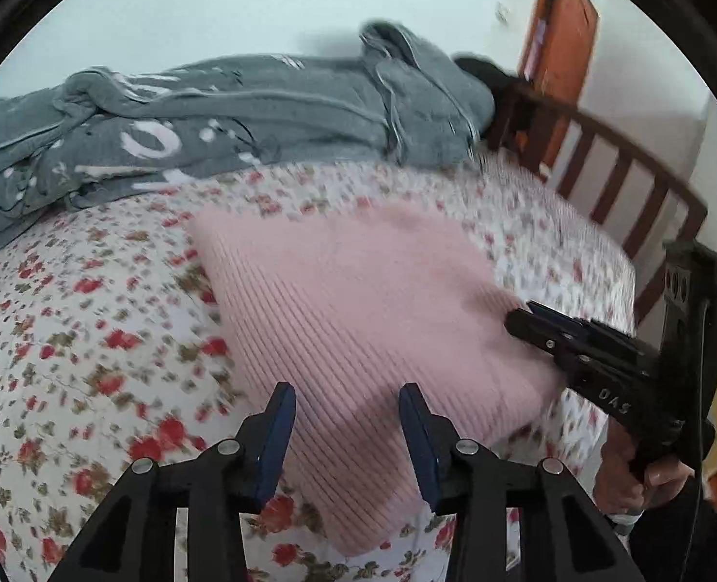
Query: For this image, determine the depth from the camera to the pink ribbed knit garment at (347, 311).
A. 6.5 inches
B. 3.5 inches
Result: A
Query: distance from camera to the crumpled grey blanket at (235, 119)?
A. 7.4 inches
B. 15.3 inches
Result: B
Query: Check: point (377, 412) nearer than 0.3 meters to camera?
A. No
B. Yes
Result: B
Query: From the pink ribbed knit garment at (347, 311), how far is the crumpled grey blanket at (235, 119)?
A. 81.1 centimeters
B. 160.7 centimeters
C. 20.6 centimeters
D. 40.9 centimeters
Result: D
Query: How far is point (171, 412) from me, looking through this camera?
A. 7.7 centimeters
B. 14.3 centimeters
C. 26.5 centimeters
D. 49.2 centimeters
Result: B
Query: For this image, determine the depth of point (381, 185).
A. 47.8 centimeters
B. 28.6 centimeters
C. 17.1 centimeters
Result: A
